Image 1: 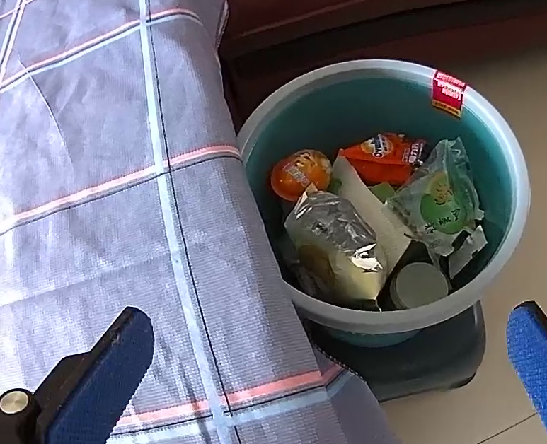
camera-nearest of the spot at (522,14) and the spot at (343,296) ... The spot at (343,296)
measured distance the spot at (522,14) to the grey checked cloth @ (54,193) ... 76.9 centimetres
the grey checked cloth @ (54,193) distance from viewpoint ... 28.1 centimetres
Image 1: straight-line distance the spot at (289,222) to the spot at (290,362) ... 13.8 centimetres
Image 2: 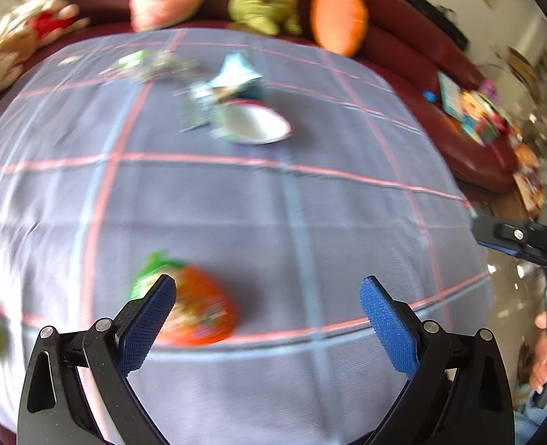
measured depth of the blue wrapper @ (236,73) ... 21.6 centimetres
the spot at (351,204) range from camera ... 22.4 centimetres
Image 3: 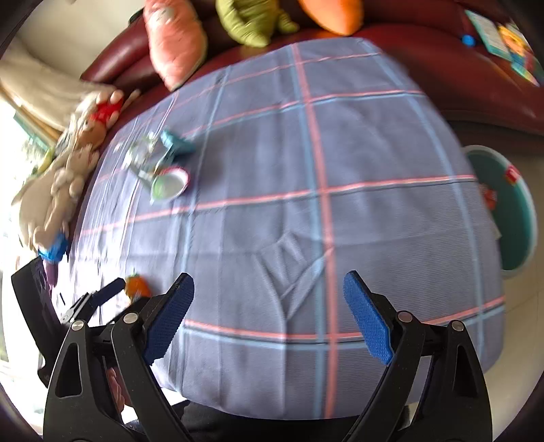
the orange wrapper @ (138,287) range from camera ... 24.0 centimetres
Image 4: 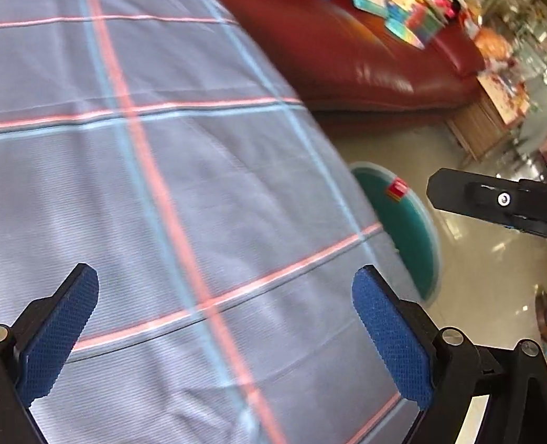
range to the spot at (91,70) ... 22.7 centimetres
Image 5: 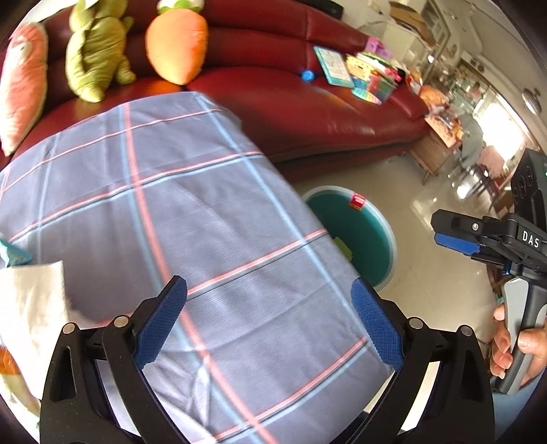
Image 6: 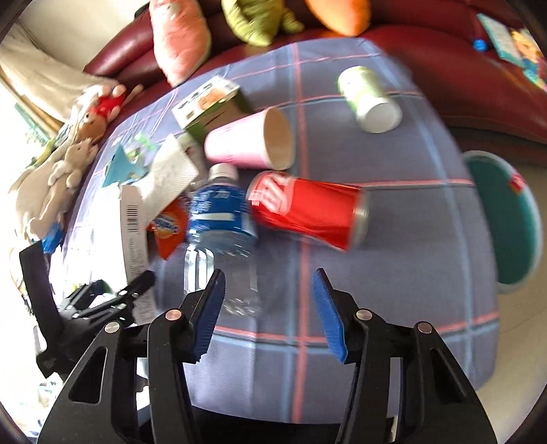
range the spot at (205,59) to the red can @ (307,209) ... 89.9 centimetres
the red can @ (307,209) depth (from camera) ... 16.0 centimetres
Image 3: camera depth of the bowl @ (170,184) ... 28.6 centimetres
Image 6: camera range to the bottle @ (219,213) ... 18.1 centimetres
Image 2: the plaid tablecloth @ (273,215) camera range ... 19.0 centimetres
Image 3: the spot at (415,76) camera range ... 23.7 centimetres
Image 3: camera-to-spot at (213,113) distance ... 35.3 centimetres
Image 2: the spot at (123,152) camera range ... 17.4 centimetres
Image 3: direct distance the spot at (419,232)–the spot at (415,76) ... 30.0 centimetres
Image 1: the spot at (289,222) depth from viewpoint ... 33.1 centimetres
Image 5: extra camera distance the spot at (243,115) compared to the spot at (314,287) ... 28.4 centimetres
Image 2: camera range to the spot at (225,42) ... 34.1 centimetres
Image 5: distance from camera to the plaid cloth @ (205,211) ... 24.8 centimetres
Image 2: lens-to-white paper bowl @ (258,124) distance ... 21.4 centimetres
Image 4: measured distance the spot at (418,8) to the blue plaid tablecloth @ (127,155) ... 142.9 centimetres
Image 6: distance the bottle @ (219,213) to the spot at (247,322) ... 10.8 centimetres
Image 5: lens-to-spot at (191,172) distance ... 27.5 centimetres
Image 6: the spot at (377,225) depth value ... 18.9 centimetres
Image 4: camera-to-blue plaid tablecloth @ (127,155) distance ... 21.4 centimetres
